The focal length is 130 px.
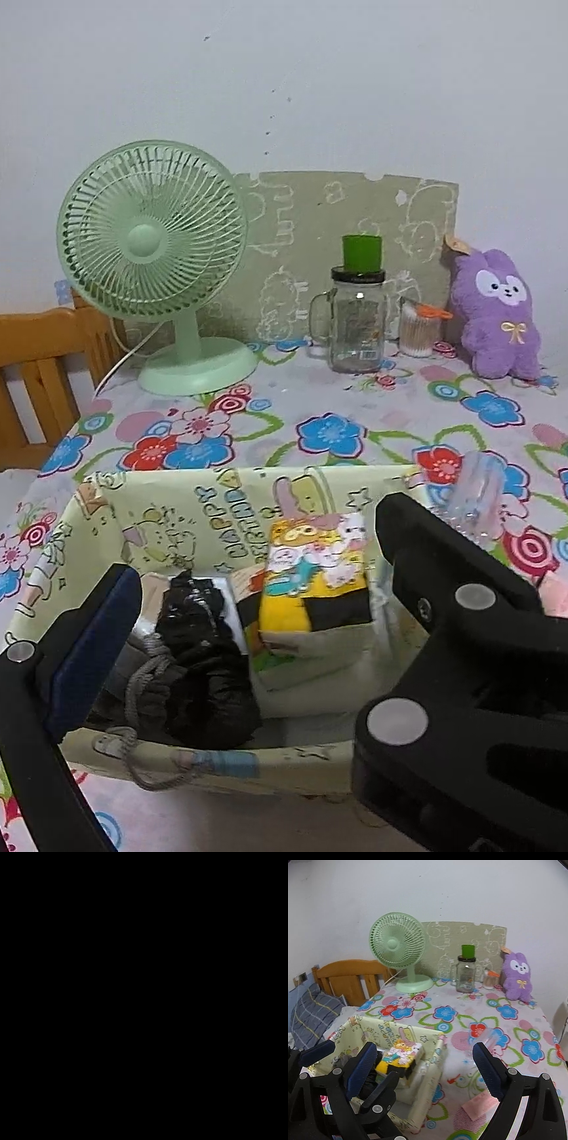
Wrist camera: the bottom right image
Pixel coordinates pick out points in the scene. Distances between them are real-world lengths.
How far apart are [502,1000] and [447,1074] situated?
36.8 centimetres

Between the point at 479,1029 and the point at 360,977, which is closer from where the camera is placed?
the point at 479,1029

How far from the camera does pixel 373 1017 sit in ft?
1.340

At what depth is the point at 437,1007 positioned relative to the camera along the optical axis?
1.440 ft

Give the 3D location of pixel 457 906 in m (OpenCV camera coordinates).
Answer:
(0.133, -0.416, 0.471)

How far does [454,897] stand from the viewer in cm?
45.0

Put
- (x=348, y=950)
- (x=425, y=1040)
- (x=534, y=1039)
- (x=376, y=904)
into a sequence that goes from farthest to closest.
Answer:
(x=348, y=950), (x=376, y=904), (x=534, y=1039), (x=425, y=1040)

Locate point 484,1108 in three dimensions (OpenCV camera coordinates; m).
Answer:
(0.101, 0.186, 0.156)

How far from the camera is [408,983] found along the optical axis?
1.889ft

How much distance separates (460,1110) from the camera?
163 millimetres

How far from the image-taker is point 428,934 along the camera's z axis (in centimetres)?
57.8

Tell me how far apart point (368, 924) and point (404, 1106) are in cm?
81.2

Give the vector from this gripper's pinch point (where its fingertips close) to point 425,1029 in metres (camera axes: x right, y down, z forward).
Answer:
(-0.001, 0.004, 0.085)

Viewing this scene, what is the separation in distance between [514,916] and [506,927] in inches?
2.93

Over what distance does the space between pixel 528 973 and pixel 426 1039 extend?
50.6 centimetres

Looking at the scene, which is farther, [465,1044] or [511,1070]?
[465,1044]

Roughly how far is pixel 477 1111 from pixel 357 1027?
0.288 m

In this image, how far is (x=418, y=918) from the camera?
1.791 feet

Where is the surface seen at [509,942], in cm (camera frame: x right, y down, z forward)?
(36.8, -26.5, 47.9)

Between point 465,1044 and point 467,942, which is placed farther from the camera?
point 467,942

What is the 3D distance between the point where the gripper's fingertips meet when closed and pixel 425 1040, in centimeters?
9.3

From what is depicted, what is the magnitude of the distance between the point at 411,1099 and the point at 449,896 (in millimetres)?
694

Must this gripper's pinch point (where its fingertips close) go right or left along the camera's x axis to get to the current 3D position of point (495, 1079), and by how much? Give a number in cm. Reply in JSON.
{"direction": "right", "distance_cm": 4.7}

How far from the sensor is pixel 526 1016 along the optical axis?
363mm

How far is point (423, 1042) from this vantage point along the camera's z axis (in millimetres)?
219

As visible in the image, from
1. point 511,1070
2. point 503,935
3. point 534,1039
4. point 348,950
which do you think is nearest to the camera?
point 511,1070

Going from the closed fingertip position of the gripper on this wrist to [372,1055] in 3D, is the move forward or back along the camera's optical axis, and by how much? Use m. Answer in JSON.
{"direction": "back", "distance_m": 0.030}
